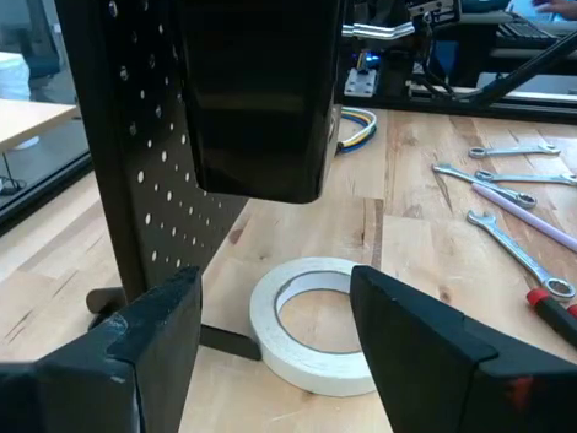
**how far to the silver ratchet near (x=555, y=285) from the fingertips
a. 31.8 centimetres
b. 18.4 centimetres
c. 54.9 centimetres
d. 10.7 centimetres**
a

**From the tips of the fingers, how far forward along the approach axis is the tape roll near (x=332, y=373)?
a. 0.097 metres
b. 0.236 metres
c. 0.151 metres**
a

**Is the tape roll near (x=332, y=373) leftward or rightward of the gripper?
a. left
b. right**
b

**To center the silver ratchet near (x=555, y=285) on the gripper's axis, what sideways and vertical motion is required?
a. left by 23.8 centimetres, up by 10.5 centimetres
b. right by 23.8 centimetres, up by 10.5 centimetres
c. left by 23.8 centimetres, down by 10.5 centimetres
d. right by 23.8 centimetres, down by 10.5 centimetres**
d

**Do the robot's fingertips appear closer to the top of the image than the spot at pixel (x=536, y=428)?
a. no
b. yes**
b

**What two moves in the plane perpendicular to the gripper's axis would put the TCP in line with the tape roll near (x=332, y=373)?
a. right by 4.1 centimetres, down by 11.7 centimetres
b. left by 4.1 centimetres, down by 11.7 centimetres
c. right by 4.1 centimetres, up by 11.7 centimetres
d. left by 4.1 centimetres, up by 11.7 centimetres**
a

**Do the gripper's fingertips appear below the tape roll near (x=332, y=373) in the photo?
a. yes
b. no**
b

